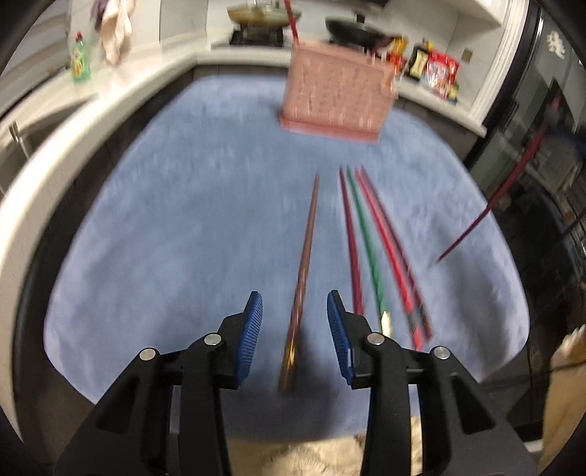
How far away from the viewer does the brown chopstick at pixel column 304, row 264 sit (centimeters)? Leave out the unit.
20.2

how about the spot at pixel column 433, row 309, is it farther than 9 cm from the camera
Yes.

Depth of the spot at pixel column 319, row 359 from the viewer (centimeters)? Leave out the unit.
15.6

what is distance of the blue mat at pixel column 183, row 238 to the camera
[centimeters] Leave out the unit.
19.2

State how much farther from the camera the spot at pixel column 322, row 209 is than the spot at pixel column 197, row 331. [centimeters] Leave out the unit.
9.4

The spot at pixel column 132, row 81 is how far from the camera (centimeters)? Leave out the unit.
30.7

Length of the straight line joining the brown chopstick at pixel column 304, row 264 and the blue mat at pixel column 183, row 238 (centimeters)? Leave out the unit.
11.5

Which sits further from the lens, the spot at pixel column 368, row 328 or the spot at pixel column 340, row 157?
spot at pixel column 340, row 157

